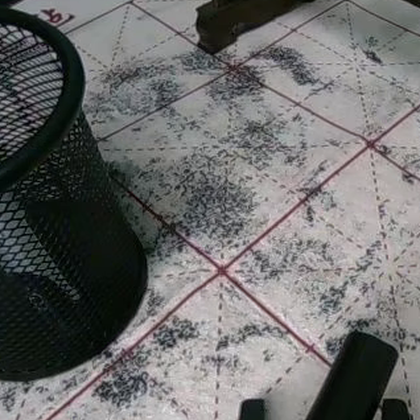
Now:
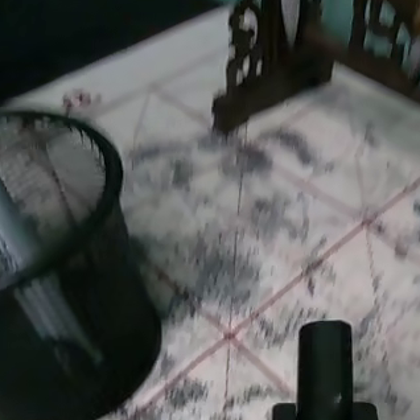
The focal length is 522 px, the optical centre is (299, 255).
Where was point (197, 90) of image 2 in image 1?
[179, 6]
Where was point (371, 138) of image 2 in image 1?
[374, 52]
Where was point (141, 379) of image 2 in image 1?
[127, 320]
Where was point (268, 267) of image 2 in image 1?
[263, 195]
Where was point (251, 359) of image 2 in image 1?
[246, 295]
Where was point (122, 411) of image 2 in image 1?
[106, 354]
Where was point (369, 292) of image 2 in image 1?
[374, 220]
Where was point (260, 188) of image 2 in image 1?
[252, 110]
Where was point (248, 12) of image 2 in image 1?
out of view
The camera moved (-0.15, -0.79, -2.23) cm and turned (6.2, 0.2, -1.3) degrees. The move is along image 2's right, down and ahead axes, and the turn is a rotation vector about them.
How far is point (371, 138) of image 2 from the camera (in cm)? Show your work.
In image 1: (374, 52)
Lens distortion: small
With the camera's turn undone = (374, 52) rotated by (-6.2, -0.2, 1.3) degrees = (373, 116)
Disparity in y = 116 - 138 = -22 px
Pixels from centre = 116 - 255 = -139 px
Depth = (focal length · move down - pixels from centre · move ahead) / disparity = (522 · (-0.79) - (-139) · (-2.23)) / (-22) = (-412.38 - 309.97) / (-22) = -722.35 / (-22) = 32.8 cm
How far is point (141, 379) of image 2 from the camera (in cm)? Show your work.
In image 1: (127, 320)
Lens distortion: small
With the camera's turn undone = (127, 320) rotated by (-6.2, -0.2, 1.3) degrees = (120, 374)
Disparity in x = 120 - 141 = -21 px
Pixels from centre = 120 - 299 = -179 px
Depth = (focal length · move right - pixels from centre · move ahead) / disparity = (522 · (-0.15) - (-179) · (-2.23)) / (-21) = (-78.3 - 399.17) / (-21) = -477.47 / (-21) = 22.7 cm
